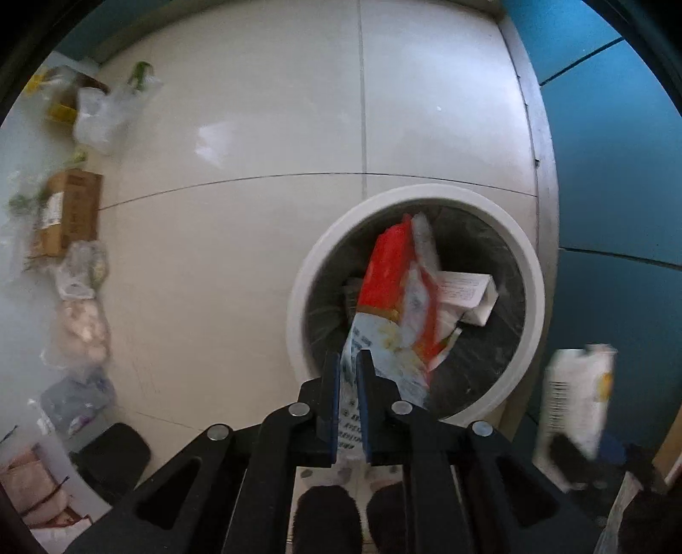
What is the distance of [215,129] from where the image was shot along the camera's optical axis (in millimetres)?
401

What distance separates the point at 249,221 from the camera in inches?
17.27

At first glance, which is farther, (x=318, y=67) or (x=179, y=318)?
(x=179, y=318)

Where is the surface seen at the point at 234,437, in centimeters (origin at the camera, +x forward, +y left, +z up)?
(6.3, 3.2, -4.5)

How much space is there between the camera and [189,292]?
46.2cm

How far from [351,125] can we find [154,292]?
20.90 inches

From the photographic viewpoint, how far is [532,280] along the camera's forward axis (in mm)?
197

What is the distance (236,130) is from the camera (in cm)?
40.3

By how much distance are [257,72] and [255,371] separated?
24.83 inches

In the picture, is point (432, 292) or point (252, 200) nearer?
point (432, 292)

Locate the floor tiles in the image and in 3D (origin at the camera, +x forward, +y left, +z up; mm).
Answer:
(213, 141), at (406, 248, 288)

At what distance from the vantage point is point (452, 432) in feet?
0.220

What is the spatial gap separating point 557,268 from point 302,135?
0.526m

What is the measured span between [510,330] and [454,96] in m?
0.464

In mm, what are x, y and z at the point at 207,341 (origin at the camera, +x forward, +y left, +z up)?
(482, 277, -114)

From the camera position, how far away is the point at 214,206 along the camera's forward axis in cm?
43.2

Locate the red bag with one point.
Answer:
(397, 290)

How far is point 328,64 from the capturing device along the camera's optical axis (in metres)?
0.375

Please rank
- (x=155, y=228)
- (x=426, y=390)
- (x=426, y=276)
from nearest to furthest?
(x=426, y=390)
(x=426, y=276)
(x=155, y=228)
